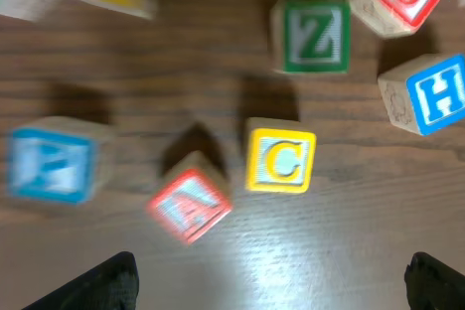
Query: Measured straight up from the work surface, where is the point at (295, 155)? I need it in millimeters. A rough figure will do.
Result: 30 millimeters
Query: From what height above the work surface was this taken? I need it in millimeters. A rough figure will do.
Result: 172 millimeters
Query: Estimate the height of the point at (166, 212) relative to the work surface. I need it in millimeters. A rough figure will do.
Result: 30 millimeters
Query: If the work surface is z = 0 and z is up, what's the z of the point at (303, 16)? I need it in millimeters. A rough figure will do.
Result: 30 millimeters
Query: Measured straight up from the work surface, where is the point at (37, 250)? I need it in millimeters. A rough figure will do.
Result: 0 millimeters
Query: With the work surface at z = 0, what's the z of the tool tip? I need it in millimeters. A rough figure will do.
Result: 90 millimeters
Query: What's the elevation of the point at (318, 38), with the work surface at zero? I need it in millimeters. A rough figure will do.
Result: 31 millimeters
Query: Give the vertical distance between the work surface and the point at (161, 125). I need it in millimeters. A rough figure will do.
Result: 0 millimeters
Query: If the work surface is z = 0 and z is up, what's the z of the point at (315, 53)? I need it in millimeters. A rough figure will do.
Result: 31 millimeters
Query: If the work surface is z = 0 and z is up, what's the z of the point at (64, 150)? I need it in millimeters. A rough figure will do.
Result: 31 millimeters
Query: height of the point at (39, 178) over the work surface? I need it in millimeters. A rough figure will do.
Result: 31 millimeters
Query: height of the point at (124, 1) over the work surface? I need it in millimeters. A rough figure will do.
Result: 29 millimeters
